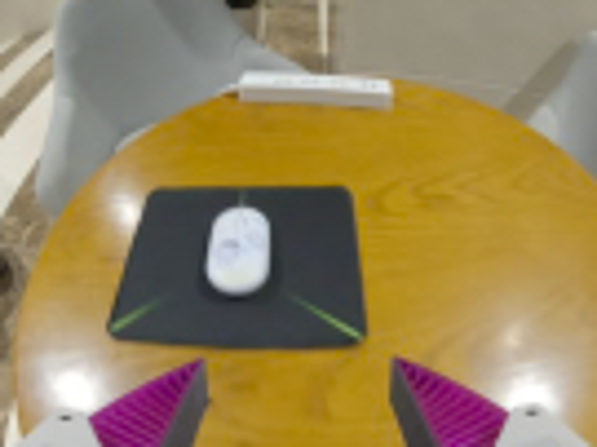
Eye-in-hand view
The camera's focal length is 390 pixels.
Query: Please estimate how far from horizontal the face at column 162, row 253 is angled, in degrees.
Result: 0°.
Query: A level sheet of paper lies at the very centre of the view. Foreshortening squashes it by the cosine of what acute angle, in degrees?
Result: 41°.
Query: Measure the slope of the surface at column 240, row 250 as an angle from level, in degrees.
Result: 2°.
